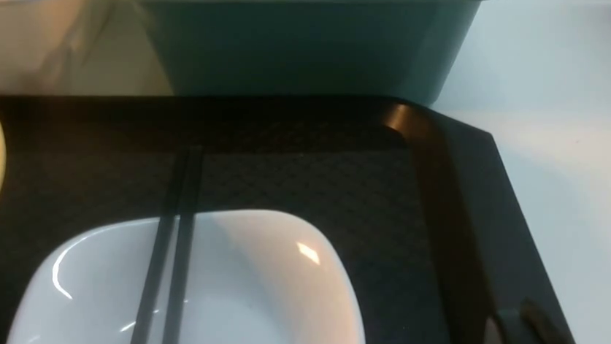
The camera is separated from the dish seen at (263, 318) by 11.0 inches.
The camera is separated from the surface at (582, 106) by 16.2 inches.
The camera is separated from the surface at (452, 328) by 10.7 inches.
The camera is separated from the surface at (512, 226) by 11.4 inches.
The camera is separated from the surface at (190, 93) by 16.2 inches.
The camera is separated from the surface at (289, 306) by 10.8 inches.
